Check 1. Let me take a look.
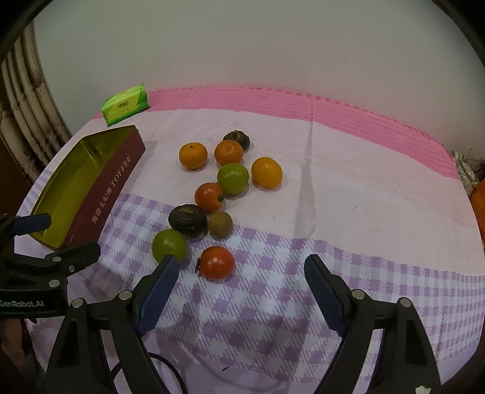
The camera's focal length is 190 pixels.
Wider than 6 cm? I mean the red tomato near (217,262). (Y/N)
N
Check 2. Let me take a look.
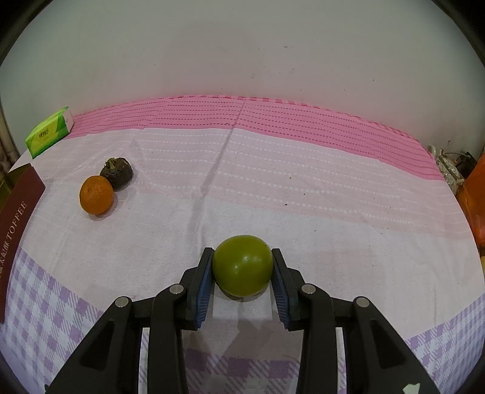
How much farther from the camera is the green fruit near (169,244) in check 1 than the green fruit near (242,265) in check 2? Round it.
6 cm
